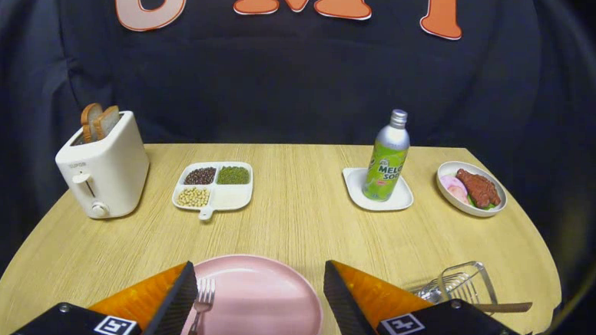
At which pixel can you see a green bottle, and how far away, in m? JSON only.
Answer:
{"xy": [387, 158], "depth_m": 0.405}

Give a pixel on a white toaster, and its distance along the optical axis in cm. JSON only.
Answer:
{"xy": [105, 170], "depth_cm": 31.5}

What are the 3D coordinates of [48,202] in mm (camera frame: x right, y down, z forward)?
(-920, 159, 577)

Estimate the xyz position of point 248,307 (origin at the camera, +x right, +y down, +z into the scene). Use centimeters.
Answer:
(-5.5, 20.2, 26.6)

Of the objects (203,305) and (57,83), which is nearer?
(203,305)

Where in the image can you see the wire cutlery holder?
(458,285)

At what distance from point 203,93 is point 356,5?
0.513m

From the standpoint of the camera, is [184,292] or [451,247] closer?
[184,292]

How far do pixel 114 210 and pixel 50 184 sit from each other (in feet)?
2.016

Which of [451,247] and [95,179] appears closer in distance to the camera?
[95,179]

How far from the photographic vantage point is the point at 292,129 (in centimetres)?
72.6

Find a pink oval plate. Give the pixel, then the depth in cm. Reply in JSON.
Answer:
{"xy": [258, 321], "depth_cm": 24.9}

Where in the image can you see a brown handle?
(504, 307)

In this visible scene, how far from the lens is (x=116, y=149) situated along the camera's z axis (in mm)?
333

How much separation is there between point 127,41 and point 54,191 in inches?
26.98

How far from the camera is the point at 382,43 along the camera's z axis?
0.565 m

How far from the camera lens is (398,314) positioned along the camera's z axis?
0.270ft

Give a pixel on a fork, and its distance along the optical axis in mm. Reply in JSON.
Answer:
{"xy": [195, 329], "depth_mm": 223}

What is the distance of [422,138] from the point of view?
74.2cm

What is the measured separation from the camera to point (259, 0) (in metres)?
0.491

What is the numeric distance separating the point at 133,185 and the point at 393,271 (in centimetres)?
47.2

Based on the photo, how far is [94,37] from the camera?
0.505 meters

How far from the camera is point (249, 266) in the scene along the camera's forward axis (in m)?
0.315
